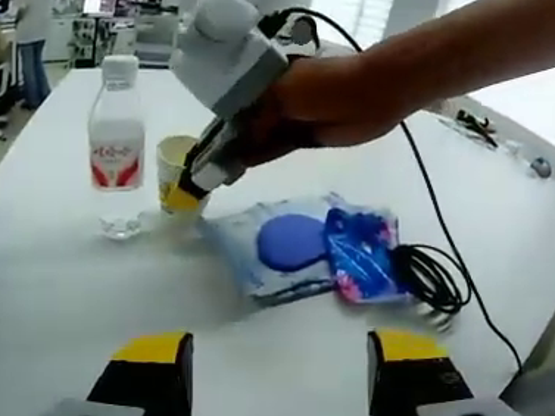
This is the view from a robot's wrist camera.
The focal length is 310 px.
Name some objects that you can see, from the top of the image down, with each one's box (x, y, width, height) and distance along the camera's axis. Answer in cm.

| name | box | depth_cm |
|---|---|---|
| white office chair | [134, 13, 46, 56] | 270.2 |
| clear plastic bottle | [88, 56, 58, 135] | 22.9 |
| yellow paper cup | [156, 135, 52, 78] | 31.8 |
| blue floral pouch | [324, 207, 85, 97] | 35.1 |
| blue round object | [256, 213, 69, 60] | 33.2 |

